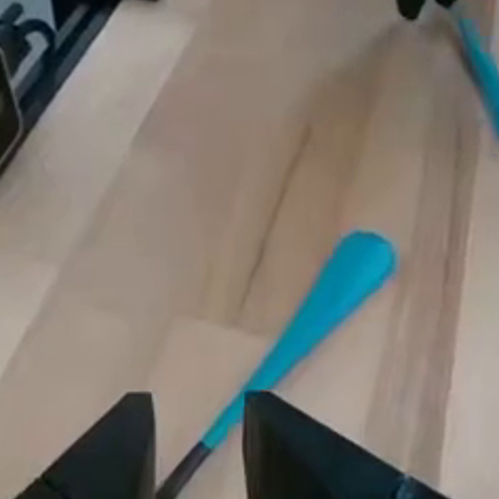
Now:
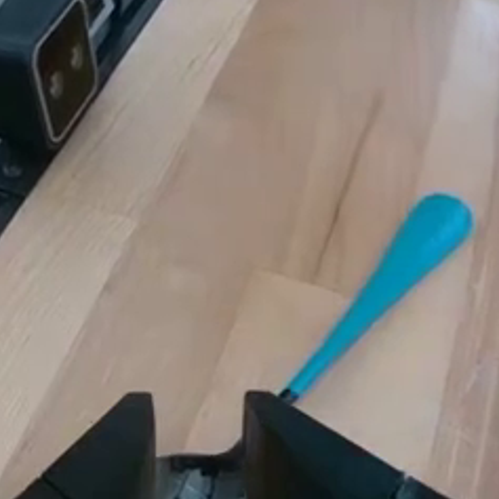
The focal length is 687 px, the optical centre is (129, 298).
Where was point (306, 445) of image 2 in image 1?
on the gripper
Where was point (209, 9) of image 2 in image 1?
[141, 47]
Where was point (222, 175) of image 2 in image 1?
[147, 217]
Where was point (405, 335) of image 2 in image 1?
[325, 378]
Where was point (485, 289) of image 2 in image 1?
[406, 328]
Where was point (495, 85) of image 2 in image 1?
[423, 117]
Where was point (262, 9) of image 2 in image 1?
[194, 46]
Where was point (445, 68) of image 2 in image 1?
[373, 101]
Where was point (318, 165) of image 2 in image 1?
[244, 204]
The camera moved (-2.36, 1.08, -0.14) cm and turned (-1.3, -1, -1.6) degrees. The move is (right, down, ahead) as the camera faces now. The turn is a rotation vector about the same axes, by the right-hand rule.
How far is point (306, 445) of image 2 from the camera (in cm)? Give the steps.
In image 1: it moves with the camera, so can't triangulate
Estimated depth ≈ 8.4 cm
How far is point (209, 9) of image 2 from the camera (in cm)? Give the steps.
In image 1: (141, 47)
Lens distortion: small
Without the rotation = (141, 47) rotated by (1.3, 1, 1.6) degrees = (160, 30)
Shift in x = 160 − 209 = -49 px
Pixels from centre = 160 − 129 = 31 px
Depth = (focal length × move right − pixels from centre × move ahead) / shift = (687 × (-2.36) − 31 × (-0.14)) / (-49) = (-1621.32 − (-4.34)) / (-49) = -1616.98 / (-49) = 33.0 cm
